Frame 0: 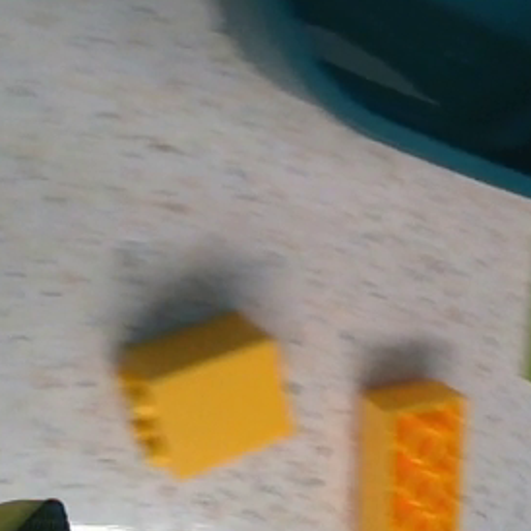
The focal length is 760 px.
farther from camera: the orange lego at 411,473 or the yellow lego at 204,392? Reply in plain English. My answer is the orange lego.
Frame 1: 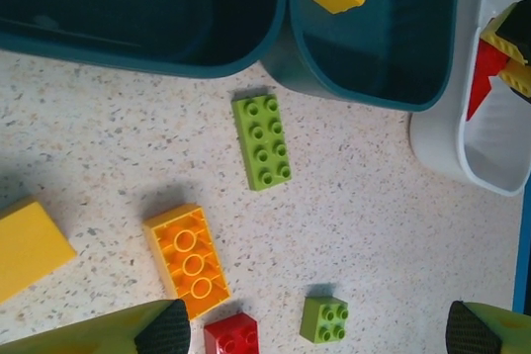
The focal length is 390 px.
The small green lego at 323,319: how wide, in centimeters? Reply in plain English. 3.6 centimeters or so.
